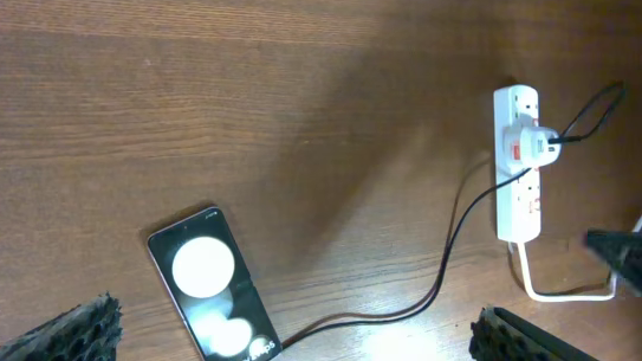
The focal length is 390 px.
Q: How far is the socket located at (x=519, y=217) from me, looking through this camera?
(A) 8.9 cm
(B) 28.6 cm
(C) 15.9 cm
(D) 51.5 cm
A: D
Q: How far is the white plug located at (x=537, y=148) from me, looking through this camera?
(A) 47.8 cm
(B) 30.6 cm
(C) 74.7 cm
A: A
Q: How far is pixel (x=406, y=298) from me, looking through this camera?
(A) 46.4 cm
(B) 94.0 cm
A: A
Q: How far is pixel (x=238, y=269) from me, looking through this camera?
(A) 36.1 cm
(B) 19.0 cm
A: A
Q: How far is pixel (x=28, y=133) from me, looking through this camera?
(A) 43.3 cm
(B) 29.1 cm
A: B
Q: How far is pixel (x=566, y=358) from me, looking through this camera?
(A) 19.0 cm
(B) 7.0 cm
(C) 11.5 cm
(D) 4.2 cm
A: B
